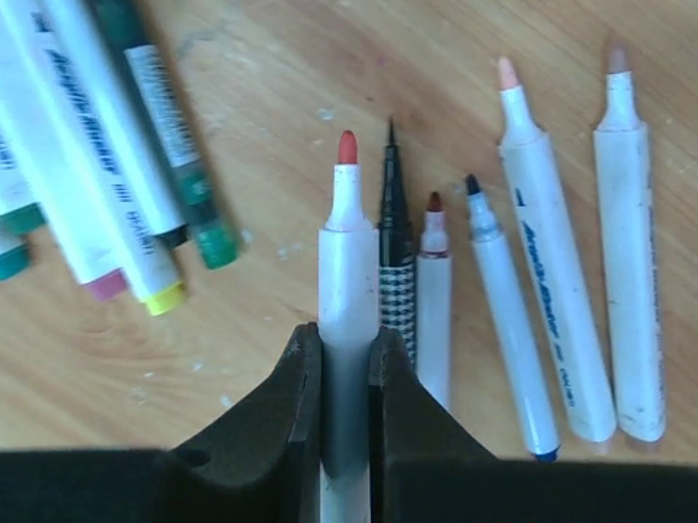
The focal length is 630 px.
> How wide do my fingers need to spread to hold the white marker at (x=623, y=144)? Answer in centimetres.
1.1 centimetres
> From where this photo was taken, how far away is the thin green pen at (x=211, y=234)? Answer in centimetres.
16.8 centimetres
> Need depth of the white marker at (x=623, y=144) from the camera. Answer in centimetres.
14.9 centimetres
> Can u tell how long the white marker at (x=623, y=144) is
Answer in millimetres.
105 millimetres
